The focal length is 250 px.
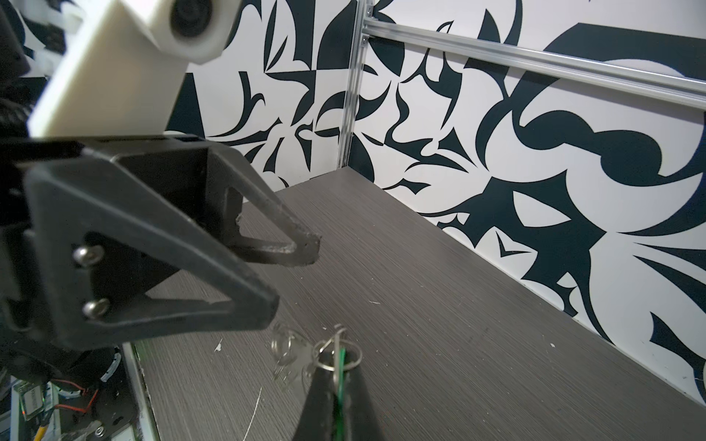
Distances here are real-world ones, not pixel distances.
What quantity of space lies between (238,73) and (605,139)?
75.8 centimetres

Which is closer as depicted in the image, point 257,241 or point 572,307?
point 257,241

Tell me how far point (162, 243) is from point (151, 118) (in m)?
0.073

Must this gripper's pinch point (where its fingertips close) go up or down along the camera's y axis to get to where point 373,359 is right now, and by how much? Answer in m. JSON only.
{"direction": "down", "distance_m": 0.169}

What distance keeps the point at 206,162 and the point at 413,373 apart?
0.437 metres

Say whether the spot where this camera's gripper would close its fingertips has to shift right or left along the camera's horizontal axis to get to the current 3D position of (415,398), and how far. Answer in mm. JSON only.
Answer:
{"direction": "right", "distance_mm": 126}

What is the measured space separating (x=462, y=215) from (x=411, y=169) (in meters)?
0.198

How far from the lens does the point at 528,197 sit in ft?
1.862

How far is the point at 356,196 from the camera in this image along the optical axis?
2.587 ft

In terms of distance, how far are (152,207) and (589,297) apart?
78.0cm

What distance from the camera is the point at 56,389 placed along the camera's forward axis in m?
0.314

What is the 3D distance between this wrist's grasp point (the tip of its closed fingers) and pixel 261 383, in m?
0.352

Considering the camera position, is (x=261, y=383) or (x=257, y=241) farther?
(x=261, y=383)

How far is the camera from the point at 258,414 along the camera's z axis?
348mm

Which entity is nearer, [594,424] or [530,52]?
[594,424]

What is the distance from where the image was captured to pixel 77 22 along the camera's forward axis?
0.270 feet

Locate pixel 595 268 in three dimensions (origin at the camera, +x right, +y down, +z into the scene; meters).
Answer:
(0.544, 0.089, 0.518)

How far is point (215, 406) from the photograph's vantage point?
348 mm

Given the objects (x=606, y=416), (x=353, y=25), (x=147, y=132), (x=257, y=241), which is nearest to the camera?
(x=147, y=132)

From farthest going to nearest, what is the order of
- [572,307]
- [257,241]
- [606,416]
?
[572,307], [606,416], [257,241]

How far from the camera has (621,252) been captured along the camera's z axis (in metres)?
0.482

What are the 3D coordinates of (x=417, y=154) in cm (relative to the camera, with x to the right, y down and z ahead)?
(24.1, -19.3, 73.8)

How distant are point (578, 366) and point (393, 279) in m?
0.367

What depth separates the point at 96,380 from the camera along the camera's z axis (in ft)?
1.100

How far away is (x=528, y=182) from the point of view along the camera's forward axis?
0.558 meters

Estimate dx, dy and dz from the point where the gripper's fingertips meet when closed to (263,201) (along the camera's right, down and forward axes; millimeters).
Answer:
(-39, -61, 40)

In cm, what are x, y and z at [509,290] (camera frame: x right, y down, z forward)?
(41.1, 14.9, 58.5)
